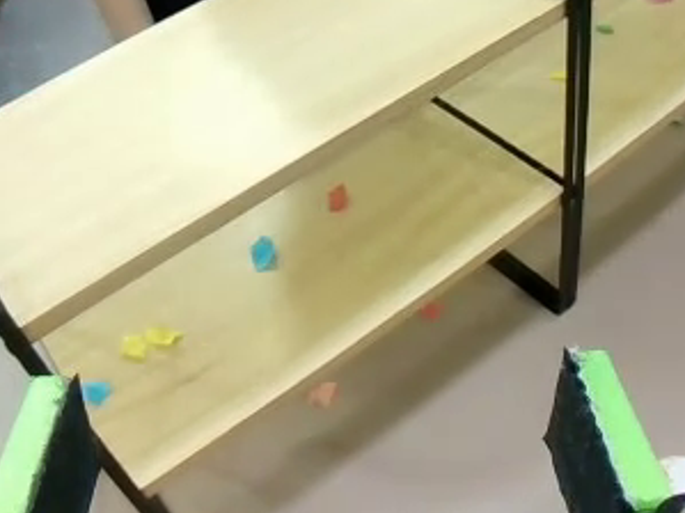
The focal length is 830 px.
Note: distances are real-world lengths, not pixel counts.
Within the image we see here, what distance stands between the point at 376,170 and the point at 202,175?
0.878 feet

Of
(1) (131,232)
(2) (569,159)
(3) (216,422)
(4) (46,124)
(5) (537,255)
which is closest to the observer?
(1) (131,232)

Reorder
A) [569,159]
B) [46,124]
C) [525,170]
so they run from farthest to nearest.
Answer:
[525,170] > [569,159] > [46,124]

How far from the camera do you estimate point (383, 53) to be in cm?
49.9

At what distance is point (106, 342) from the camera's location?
0.61 m

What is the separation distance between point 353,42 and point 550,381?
36.6 centimetres

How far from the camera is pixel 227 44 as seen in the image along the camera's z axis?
1.750 feet

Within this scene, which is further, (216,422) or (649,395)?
(649,395)

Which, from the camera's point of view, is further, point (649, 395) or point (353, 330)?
point (649, 395)

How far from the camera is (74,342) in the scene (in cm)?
61.5

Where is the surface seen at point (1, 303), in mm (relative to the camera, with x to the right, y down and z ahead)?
(-174, 27, 402)

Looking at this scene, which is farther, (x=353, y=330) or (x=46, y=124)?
(x=353, y=330)

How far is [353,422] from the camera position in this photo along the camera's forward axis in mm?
721

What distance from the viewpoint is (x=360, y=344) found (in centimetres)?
58.3

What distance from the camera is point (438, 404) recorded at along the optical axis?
722 mm

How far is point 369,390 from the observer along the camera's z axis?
74.0 centimetres

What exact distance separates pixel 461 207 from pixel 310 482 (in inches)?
10.34

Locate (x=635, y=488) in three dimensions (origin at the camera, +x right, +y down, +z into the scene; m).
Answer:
(0.039, 0.032, 0.104)

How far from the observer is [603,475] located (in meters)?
0.11

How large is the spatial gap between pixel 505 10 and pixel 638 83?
0.27m

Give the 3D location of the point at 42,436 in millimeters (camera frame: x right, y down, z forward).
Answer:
(-45, 28, 119)

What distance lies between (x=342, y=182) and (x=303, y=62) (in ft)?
0.64

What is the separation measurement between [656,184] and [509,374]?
0.29m
